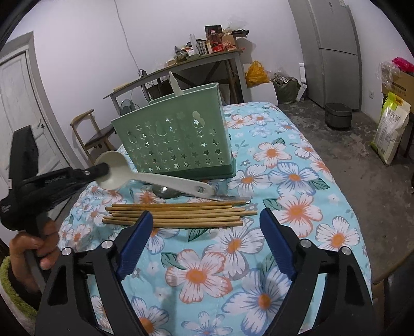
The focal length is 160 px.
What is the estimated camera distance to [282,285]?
109 mm

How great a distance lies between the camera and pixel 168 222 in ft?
0.672

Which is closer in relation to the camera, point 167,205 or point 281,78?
point 167,205

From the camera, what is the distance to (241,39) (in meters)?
1.563

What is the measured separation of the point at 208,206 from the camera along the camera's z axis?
213 millimetres

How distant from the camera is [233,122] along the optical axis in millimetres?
371

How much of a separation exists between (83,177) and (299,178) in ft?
0.978

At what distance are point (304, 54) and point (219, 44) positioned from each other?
124.2 centimetres

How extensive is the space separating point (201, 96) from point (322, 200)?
0.208 metres

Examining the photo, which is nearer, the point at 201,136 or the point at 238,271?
the point at 238,271

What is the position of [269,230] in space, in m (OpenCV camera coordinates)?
(0.041, 0.038, 0.091)

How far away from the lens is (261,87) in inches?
60.89

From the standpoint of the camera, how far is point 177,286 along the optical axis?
136mm

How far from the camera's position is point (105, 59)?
4.837 feet

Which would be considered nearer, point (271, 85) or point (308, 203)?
point (308, 203)

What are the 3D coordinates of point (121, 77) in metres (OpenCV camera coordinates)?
(-1.242, -1.386, 1.824)

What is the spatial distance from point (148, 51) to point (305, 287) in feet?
9.298
